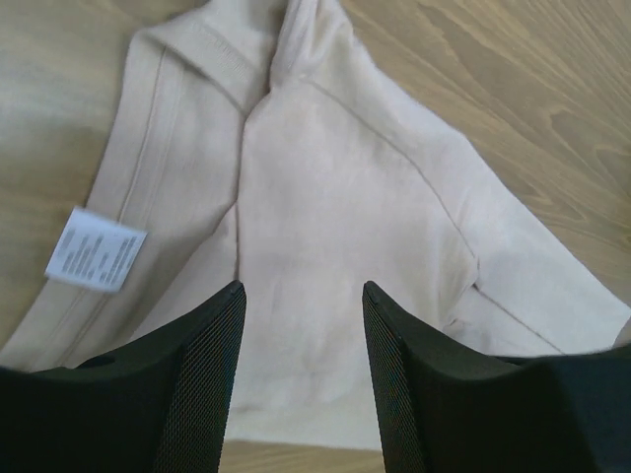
Operator: the depth at the spot at (258, 168)? Use cm. Roughly is fine.
Robot: 20 centimeters.
Operator: What depth would a depth sensor at the camera report for the spot at (188, 392)? Use cm. Roughly is fine.
Robot: 8 centimeters.
Operator: How far away from the viewer does the spot at (119, 210) sit? Use cm. Roughly is fine.
Robot: 17 centimeters.
Operator: Is the spot at (267, 125) set back farther from the camera than the spot at (137, 58)?
Robot: Yep.
